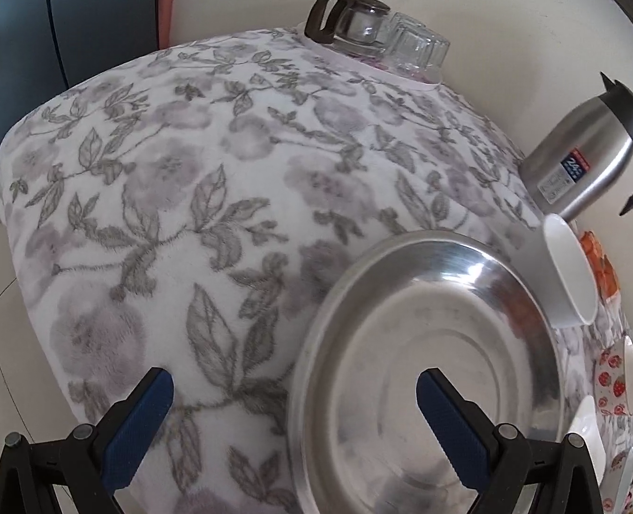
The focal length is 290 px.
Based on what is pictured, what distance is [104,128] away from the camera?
0.659ft

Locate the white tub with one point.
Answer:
[571, 271]

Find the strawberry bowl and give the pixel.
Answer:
[614,381]

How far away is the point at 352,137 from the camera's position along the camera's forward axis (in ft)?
0.860

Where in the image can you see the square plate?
(588, 430)

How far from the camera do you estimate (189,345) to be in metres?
0.140

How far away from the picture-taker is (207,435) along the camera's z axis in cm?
12.0

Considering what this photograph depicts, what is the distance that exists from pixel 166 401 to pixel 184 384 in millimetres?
44

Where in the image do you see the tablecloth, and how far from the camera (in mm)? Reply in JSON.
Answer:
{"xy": [177, 191], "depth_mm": 185}

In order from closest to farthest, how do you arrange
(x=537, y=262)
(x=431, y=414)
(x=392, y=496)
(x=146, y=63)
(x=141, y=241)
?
1. (x=431, y=414)
2. (x=392, y=496)
3. (x=141, y=241)
4. (x=537, y=262)
5. (x=146, y=63)

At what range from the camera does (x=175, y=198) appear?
182 millimetres

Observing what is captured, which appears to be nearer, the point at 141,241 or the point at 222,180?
the point at 141,241

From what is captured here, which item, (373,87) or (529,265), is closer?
(529,265)

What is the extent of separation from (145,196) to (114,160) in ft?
0.191

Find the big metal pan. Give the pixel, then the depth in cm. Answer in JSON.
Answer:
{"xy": [384, 387], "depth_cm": 15.8}

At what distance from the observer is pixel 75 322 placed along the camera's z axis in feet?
0.407

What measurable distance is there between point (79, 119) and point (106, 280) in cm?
21.2

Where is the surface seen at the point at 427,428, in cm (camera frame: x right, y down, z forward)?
(7.4, 10.7, 15.1)

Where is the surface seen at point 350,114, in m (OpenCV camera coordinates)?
(0.039, -0.155, 0.284)

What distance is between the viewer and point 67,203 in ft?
0.515

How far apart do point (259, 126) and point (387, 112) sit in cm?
16.7

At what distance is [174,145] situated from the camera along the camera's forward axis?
0.206m
